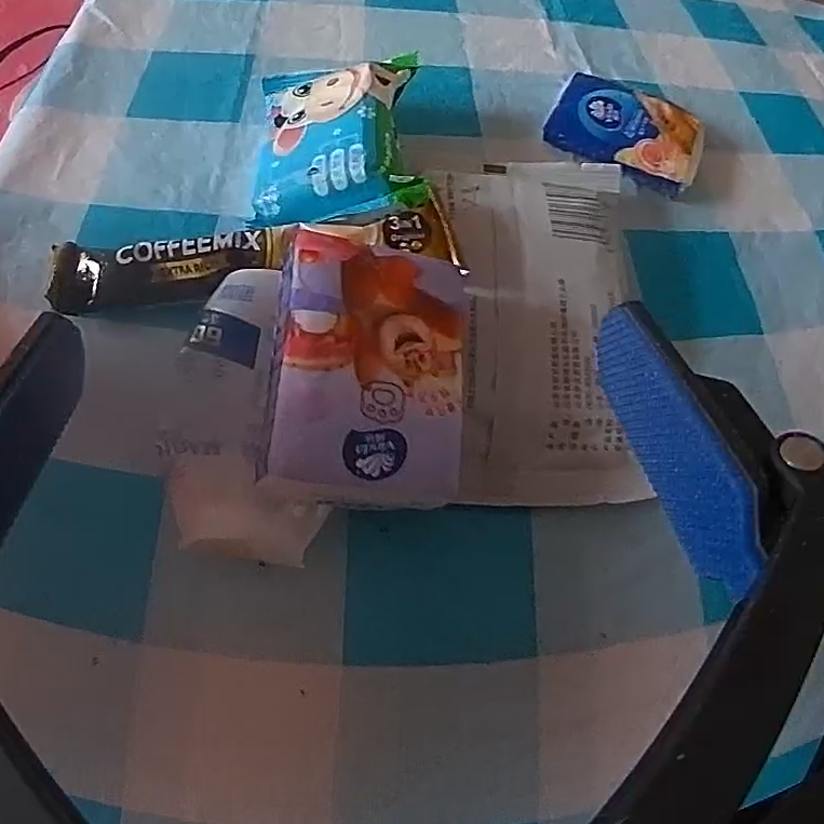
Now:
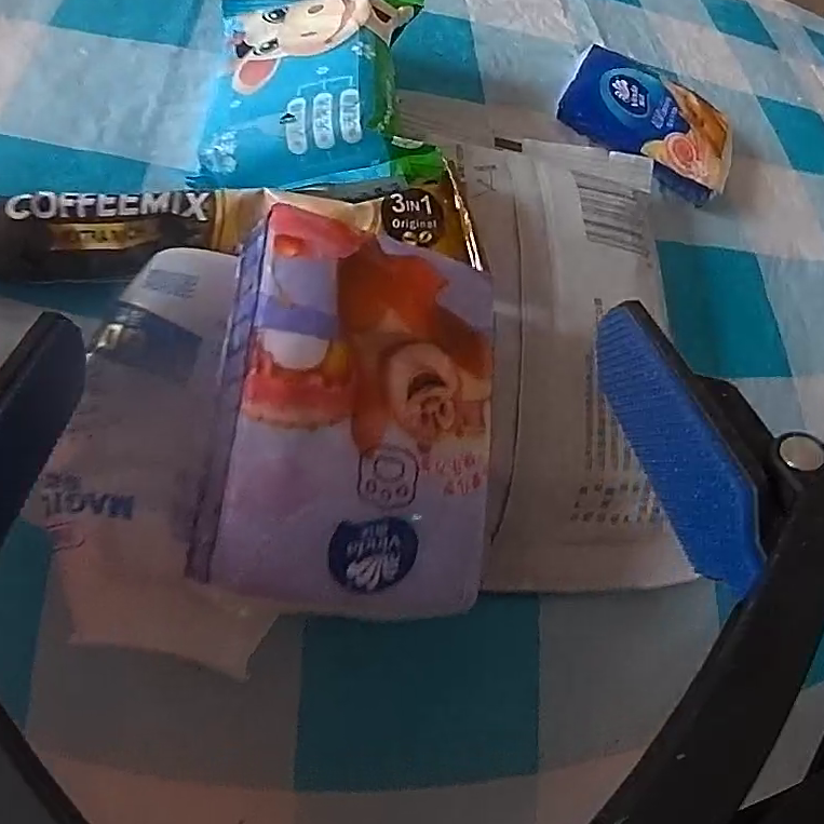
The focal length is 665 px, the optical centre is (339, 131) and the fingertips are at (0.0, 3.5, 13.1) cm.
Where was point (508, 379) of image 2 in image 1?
[487, 344]
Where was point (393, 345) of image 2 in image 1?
[383, 315]
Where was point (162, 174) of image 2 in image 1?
[228, 222]
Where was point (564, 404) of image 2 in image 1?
[533, 359]
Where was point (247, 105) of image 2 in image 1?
[284, 163]
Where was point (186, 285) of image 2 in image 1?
[247, 293]
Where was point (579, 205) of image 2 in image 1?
[547, 210]
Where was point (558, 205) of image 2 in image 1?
[529, 212]
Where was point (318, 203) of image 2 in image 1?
[335, 228]
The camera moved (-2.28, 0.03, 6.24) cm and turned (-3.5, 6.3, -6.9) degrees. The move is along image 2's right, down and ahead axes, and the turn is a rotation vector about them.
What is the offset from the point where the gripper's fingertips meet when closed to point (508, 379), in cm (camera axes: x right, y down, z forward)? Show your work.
In image 1: (487, 344)
Lens distortion: large, but it has little effect on this depth
With the camera's turn undone = (487, 344) rotated by (3.5, -6.3, 6.9) degrees = (387, 308)
Parallax in x = 387 − 508 = -121 px
Pixels from centre = 387 − 339 = 48 px
Depth = (focal length × move right − pixels from centre × move ahead) ÷ parallax = (665 × (-2.28) − 48 × 6.24) ÷ (-121) = (-1516.2 − 299.52) ÷ (-121) = -1815.72 ÷ (-121) = 15.0 cm
Right of the camera ≈ 4.1 cm
Down from the camera ≈ 6.0 cm
From the fingertips = (right, down, depth) − fingertips = (4.1, 6.0, 15.0) − (0.0, 3.5, 13.1) = (4.1, 2.5, 1.9) cm
Between the fingers? no
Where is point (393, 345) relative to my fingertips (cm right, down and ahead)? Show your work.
In image 1: (383, 315)
Lens distortion: small
With the camera's turn undone = (383, 315) rotated by (3.5, -6.3, 6.9) degrees = (290, 272)
Parallax in x = 290 − 393 = -103 px
Pixels from centre = 290 − 339 = -49 px
Depth = (focal length × move right − pixels from centre × move ahead) ÷ parallax = (665 × (-2.28) − (-49) × 6.24) ÷ (-103) = (-1516.2 − (-305.76)) ÷ (-103) = -1210.44 ÷ (-103) = 11.8 cm
Right of the camera = (x − centre x) × depth ÷ focal length = (393 − 339) × 11.8 ÷ 665 = 1.0 cm
Down from the camera = (y − centre y) × depth ÷ focal length = (345 − 131) × 11.8 ÷ 665 = 3.8 cm
From the fingertips = (right, down, depth) − fingertips = (1.0, 3.8, 11.8) − (0.0, 3.5, 13.1) = (1.0, 0.3, -1.3) cm
Between the fingers? yes
